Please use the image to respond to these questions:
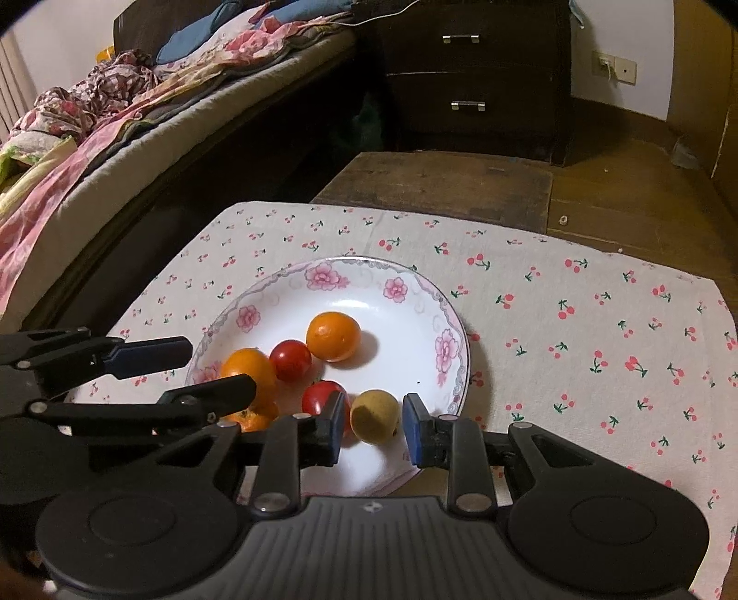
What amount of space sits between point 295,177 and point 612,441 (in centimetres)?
68.7

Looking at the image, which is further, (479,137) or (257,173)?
(479,137)

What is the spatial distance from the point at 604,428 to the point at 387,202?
0.310 m

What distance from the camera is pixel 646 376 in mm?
176

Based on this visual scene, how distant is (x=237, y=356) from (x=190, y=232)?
1.058 feet

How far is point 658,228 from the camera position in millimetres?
605

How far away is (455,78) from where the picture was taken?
725mm

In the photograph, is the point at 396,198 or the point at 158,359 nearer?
the point at 158,359

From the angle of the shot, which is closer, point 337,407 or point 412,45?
point 337,407

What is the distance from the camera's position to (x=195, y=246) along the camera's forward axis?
1.245 feet

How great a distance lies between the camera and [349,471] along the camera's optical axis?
0.597 feet

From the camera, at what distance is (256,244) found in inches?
13.90

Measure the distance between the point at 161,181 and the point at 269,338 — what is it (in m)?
0.323

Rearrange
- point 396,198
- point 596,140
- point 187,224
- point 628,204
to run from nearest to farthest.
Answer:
point 396,198 → point 187,224 → point 628,204 → point 596,140

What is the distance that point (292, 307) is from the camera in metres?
0.262

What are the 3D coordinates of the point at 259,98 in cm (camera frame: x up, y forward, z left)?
(39.8, 49.8, 20.1)

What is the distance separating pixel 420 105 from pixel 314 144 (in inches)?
14.43

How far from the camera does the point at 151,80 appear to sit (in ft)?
2.633

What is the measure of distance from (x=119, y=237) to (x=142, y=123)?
0.545 ft

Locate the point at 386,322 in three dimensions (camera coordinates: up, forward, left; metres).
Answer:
(-0.002, 0.241, -0.010)

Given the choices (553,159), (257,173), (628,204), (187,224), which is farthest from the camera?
(553,159)

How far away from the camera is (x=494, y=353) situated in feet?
0.720

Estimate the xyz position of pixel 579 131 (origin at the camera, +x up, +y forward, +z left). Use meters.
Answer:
(0.675, 0.925, -0.739)
